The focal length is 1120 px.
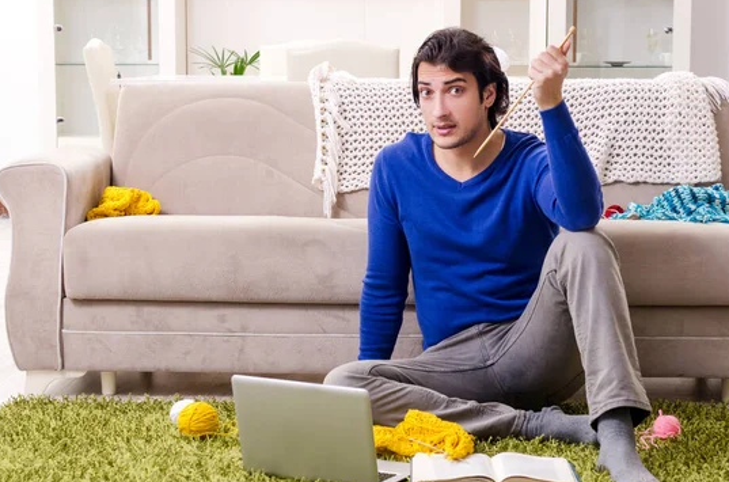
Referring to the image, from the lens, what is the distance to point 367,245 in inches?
102

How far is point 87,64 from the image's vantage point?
13.7ft

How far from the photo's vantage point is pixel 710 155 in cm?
293

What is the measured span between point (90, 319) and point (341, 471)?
3.29 feet

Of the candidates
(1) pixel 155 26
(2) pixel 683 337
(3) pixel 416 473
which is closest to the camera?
(3) pixel 416 473

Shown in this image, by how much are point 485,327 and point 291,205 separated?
99 cm

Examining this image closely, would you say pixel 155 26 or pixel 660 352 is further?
pixel 155 26

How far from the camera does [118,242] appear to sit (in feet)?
8.55

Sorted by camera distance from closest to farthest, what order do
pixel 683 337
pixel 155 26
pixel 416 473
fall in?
1. pixel 416 473
2. pixel 683 337
3. pixel 155 26

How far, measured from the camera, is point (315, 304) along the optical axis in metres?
2.62

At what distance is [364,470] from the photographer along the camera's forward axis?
6.06ft

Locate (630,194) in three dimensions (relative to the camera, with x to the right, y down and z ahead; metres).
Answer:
(0.70, -0.12, 2.96)

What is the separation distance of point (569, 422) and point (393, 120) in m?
1.14

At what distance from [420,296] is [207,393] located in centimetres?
68

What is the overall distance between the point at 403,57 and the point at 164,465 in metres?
4.24

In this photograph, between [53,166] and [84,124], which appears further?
[84,124]

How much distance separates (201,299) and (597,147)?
3.66ft

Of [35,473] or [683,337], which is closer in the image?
[35,473]

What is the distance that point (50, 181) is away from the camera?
8.66ft

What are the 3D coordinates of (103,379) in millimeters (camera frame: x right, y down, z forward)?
(-621, 330, 2681)

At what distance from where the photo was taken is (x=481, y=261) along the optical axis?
220 cm

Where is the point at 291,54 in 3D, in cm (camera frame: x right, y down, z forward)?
(-29, -73, 441)

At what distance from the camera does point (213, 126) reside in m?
3.07
